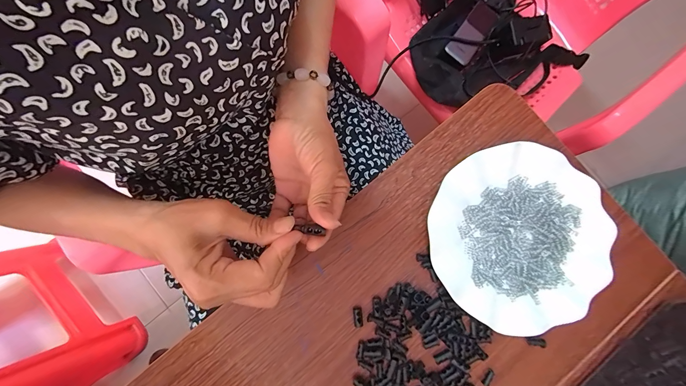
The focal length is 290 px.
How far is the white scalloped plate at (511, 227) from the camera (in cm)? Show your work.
Endpoints: (521, 141), (523, 337)
Physical span ≈ 20.7 cm
Span in the image = √((523 - 521)² + (337 - 141)²) = 196 px
Distance = focal length × physical span / span in the image = 290 × 20.7 / 196 = 30.6 cm
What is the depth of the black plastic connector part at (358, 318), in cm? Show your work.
Endpoints: (356, 306), (358, 327)
Physical span ≈ 2.3 cm
Span in the image = √((358 - 356)² + (327 - 306)²) = 21 px
Distance = focal length × physical span / span in the image = 290 × 2.3 / 21 = 31.8 cm
